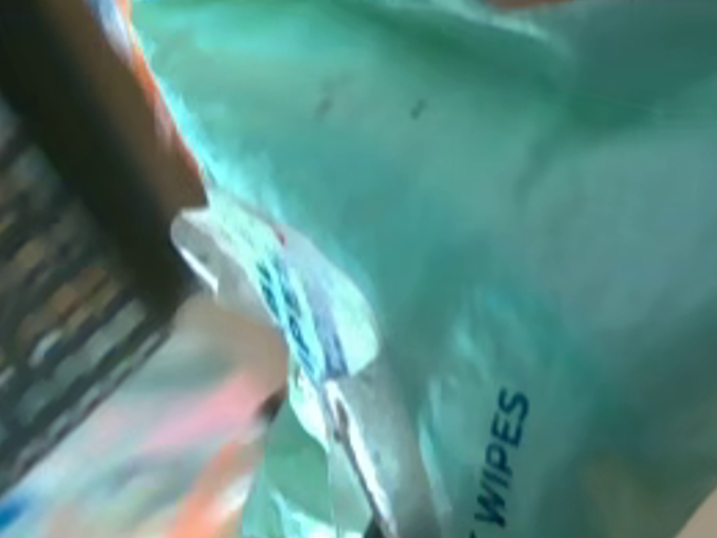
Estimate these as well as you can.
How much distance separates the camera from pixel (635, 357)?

Roughly 2.6 inches from the viewpoint.

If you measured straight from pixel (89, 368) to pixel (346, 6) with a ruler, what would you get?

Approximately 18.7 inches.

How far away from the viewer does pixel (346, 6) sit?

3.2 inches or so.

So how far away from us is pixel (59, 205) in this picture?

Its depth is about 19.1 inches.

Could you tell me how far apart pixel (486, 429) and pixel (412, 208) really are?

The distance is about 0.8 inches.

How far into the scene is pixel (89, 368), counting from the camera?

Pixel (89, 368) sits about 20.7 inches away.

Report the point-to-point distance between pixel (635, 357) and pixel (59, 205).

About 17.9 inches, straight-line.

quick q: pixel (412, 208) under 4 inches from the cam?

yep

